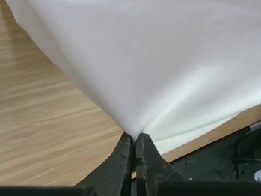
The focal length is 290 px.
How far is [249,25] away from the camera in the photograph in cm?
22.3

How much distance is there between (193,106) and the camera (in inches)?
6.35

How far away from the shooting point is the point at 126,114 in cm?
14.3

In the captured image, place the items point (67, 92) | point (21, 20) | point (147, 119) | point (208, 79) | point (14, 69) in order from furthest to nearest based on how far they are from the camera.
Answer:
point (67, 92) → point (14, 69) → point (21, 20) → point (208, 79) → point (147, 119)

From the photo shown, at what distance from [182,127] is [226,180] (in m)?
0.336

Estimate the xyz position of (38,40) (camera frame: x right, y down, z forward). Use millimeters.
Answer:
(-71, -44, 231)

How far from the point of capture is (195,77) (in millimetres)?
169

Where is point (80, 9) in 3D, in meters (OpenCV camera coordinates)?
(-0.035, -0.063, 0.210)

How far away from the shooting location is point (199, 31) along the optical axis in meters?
0.208

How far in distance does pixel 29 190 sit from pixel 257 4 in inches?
10.41

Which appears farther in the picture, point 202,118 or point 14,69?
point 14,69

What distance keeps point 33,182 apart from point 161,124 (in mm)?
186

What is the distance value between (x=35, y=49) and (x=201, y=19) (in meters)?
0.146

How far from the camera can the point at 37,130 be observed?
278mm

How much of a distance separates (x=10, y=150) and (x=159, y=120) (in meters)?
0.175

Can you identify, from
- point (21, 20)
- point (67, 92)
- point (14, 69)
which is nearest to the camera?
point (21, 20)

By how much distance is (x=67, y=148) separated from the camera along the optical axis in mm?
299

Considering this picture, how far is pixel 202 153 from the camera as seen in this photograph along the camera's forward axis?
1.349ft

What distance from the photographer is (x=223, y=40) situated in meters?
0.204

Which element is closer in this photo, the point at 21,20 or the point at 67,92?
the point at 21,20

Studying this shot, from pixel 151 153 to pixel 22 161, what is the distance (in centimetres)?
19.8

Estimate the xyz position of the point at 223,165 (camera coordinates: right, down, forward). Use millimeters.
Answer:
(143, 104, 441)
